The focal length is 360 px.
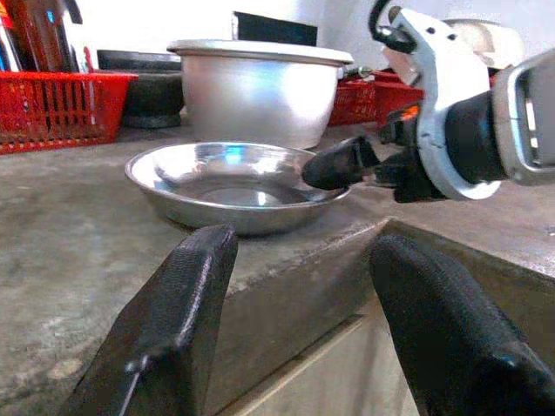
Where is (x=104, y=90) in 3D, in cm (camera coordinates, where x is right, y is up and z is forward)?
(-20.8, 14.1, 41.4)

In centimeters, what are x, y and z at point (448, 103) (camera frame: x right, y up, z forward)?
(9.4, 5.8, 19.0)

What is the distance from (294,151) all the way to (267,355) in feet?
0.578

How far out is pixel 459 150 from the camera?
7.10 inches

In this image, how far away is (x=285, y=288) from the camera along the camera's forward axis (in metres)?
0.206

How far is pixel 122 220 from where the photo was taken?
0.242 m

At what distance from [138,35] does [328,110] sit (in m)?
0.422

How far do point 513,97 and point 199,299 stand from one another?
0.542 feet

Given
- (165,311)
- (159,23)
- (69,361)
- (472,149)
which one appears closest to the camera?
(165,311)

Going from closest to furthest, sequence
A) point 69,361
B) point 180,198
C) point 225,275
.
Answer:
point 225,275 → point 69,361 → point 180,198

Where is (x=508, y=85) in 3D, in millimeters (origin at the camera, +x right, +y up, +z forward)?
(105, 55, 155)

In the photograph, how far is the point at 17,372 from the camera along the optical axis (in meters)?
0.123

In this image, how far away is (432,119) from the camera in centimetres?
18.6

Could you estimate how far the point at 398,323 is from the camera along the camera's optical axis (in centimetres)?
8.5

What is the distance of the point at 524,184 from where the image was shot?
0.161 meters

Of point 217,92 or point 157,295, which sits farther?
point 217,92

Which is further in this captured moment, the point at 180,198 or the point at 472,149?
the point at 180,198

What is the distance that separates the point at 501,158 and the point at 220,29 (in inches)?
28.79

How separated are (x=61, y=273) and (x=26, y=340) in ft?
0.160

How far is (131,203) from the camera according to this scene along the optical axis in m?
0.272

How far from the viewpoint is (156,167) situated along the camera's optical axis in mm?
273

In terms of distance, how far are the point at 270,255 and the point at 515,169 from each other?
135mm

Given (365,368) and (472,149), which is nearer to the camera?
(472,149)
